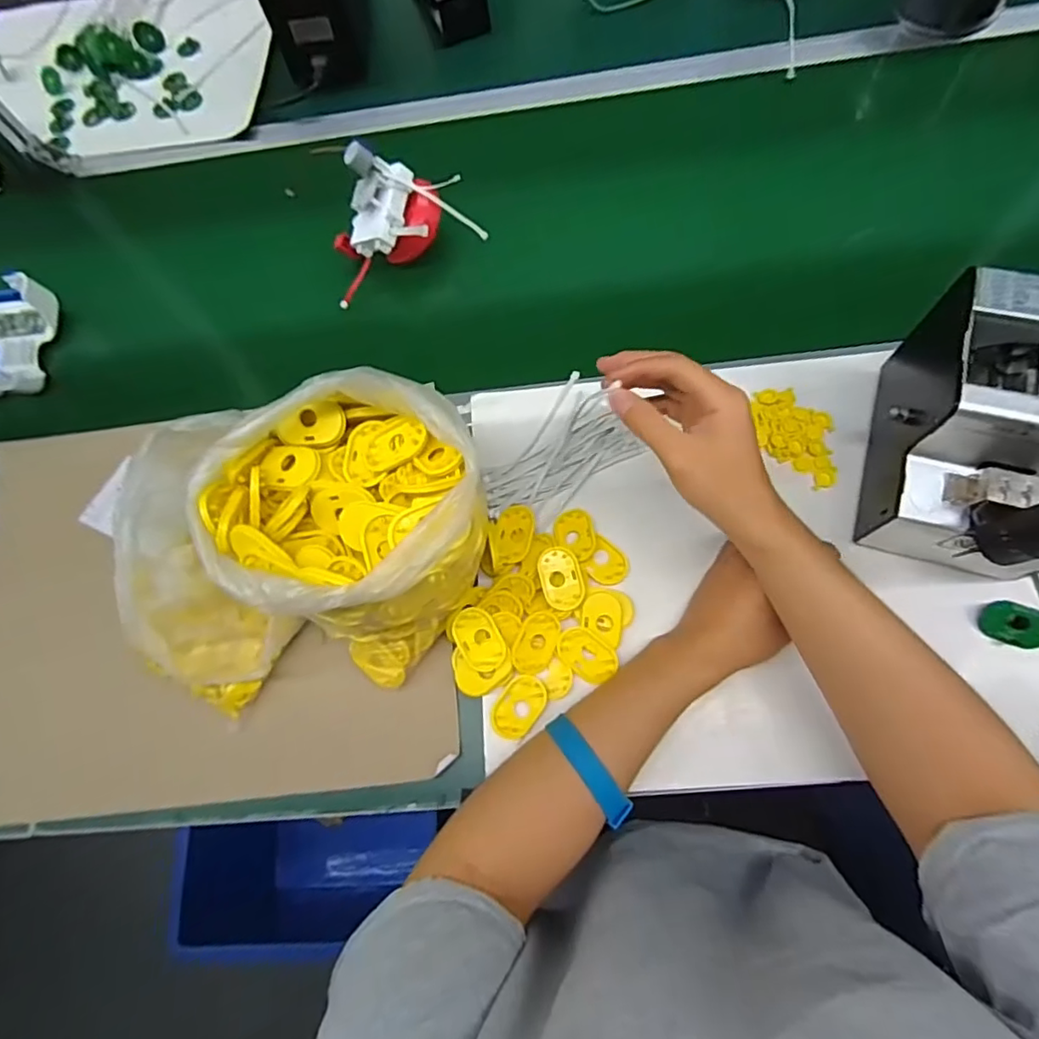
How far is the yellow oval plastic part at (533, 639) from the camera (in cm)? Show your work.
Opposite edges: (550, 610), (523, 674)
Actual span ≈ 5.9 cm
Apparent span = √((550 − 523)² + (674 − 610)²) = 69 px
Focal length ≈ 570 px
Depth = focal length × actual span ÷ apparent span = 570 × 5.9 ÷ 69 = 48.7 cm
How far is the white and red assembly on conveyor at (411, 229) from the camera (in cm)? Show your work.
Opposite edges: (349, 142), (348, 308)
Actual span ≈ 17.9 cm
Apparent span = √((349 − 348)² + (308 − 142)²) = 166 px
Depth = focal length × actual span ÷ apparent span = 570 × 17.9 ÷ 166 = 61.5 cm
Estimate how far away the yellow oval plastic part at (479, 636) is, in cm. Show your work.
Opposite edges: (462, 609), (494, 669)
Actual span ≈ 5.9 cm
Apparent span = √((494 − 462)² + (669 − 609)²) = 68 px
Depth = focal length × actual span ÷ apparent span = 570 × 5.9 ÷ 68 = 49.5 cm
